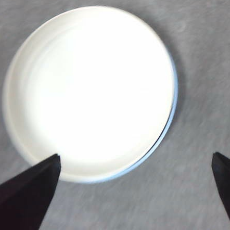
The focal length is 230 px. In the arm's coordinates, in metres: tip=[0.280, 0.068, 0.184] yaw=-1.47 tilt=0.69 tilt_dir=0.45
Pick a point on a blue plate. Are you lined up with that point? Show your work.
Blue plate: pixel (172, 116)
Going straight down, the gripper lands at: (172, 165)
Error right in the picture ≈ 0.003 m
Error up in the picture ≈ 0.052 m
Picture right, in the arm's axes = (cos(yaw), sin(yaw)) = (cos(-1.47), sin(-1.47)) = (0.101, -0.995)
Picture up, in the arm's axes = (-sin(yaw), cos(yaw)) = (0.995, 0.101)
Move = error right * picture right + error up * picture up = 0.003 * (0.101, -0.995) + 0.052 * (0.995, 0.101) = (0.052, 0.002) m
New position = tip + move = (0.280, 0.068) + (0.052, 0.002) = (0.332, 0.070) m
Length of the move = sqrt(0.052^2 + 0.002^2) = 0.052 m
Lined up (within 0.02 m)? 0.052 >= 0.02, so no
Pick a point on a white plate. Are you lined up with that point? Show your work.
White plate: pixel (91, 89)
Going straight down, the gripper lands at: (172, 165)
Error right in the picture ≈ -0.104 m
Error up in the picture ≈ 0.096 m
Picture right, in the arm's axes = (cos(yaw), sin(yaw)) = (cos(-1.47), sin(-1.47)) = (0.101, -0.995)
Picture up, in the arm's axes = (-sin(yaw), cos(yaw)) = (0.995, 0.101)
Move = error right * picture right + error up * picture up = -0.104 * (0.101, -0.995) + 0.096 * (0.995, 0.101) = (0.085, 0.113) m
New position = tip + move = (0.280, 0.068) + (0.085, 0.113) = (0.365, 0.181) m
Length of the move = sqrt(0.085^2 + 0.113^2) = 0.141 m
Lined up (within 0.02 m)? 0.141 >= 0.02, so no
